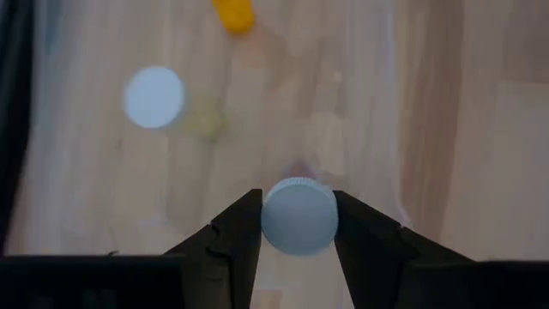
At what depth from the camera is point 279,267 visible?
0.542ft

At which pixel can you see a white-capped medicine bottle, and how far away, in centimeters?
(299, 217), 8.9 centimeters

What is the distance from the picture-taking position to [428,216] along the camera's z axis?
0.163m

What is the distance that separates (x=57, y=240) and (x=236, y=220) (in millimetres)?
172

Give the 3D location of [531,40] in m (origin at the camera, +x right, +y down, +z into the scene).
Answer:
(0.152, -0.070, 0.165)

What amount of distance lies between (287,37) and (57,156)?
0.564 feet

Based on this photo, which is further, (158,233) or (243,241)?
(158,233)

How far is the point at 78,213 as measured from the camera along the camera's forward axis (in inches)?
7.12

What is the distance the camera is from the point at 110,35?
0.600 ft

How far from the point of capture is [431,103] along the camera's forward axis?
16.7 cm

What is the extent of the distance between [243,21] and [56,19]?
13.4 centimetres

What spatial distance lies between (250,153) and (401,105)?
0.316 ft

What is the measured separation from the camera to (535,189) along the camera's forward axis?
6.32 inches

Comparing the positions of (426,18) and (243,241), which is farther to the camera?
(426,18)

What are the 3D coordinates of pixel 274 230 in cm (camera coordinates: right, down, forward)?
(-0.1, 2.3, 8.8)

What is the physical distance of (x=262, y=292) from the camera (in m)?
0.164

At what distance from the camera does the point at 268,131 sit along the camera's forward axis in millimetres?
172
